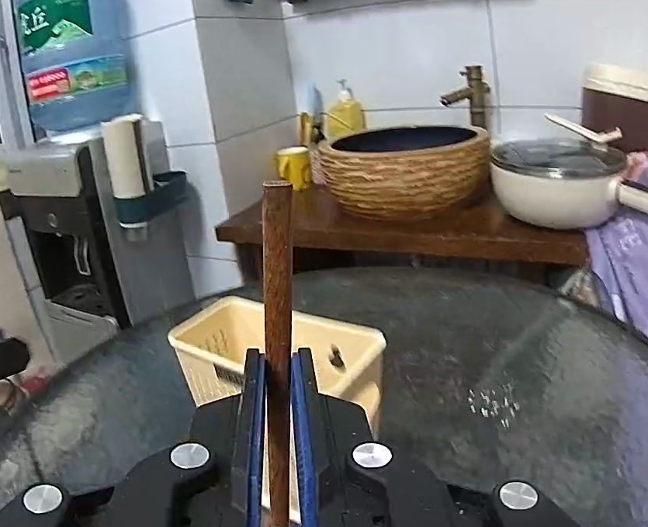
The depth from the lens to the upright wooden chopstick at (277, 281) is 108 millimetres.
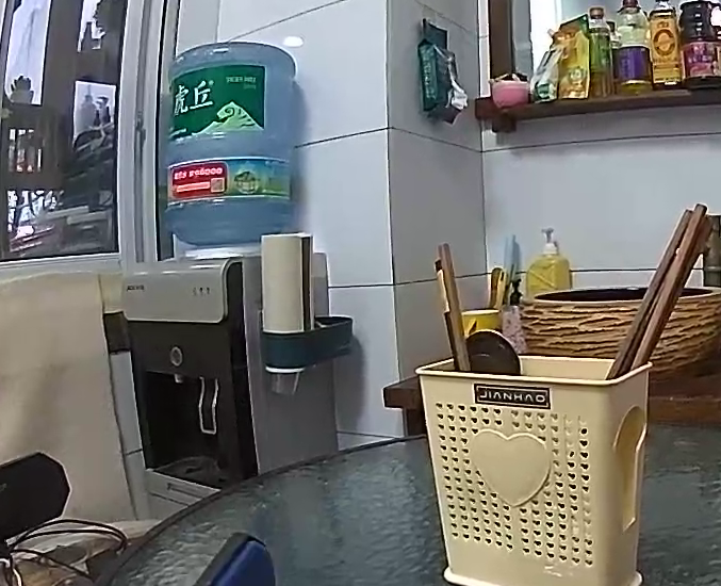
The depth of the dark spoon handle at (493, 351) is 446 millimetres.
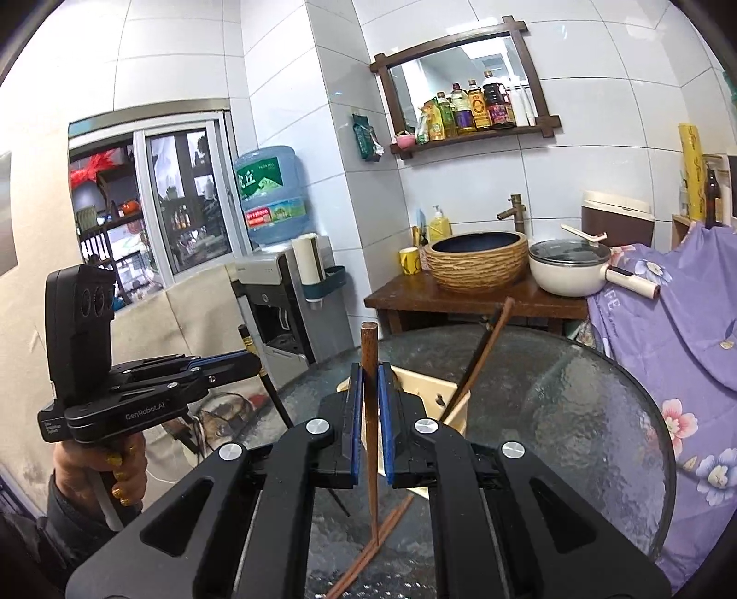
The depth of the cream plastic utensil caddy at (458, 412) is 251 millimetres.
